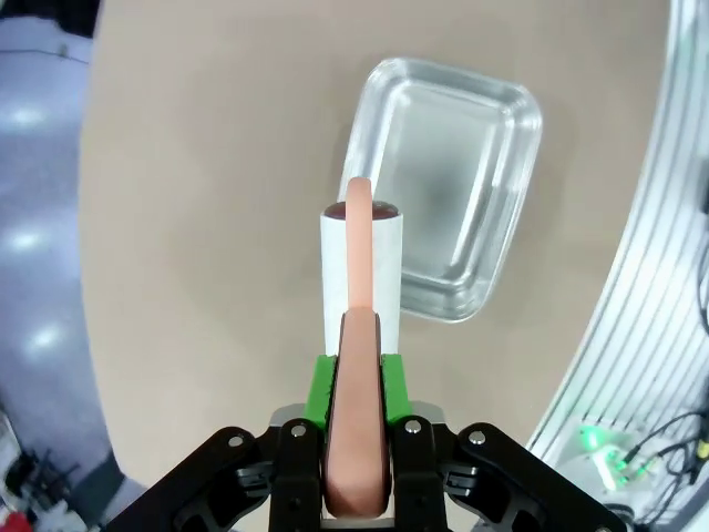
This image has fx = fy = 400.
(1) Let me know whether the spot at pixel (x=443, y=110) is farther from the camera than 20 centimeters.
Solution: yes
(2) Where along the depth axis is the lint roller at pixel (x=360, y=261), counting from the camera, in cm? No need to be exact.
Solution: It's 18 centimeters away.
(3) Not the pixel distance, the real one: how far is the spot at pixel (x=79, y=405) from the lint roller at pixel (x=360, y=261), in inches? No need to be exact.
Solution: My estimate is 98 inches.
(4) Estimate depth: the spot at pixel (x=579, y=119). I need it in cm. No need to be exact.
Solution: It's about 28 centimeters away.
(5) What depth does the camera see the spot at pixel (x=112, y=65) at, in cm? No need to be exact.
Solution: About 35 centimeters from the camera.
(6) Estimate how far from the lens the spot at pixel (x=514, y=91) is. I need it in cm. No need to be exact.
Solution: 24 centimeters from the camera.
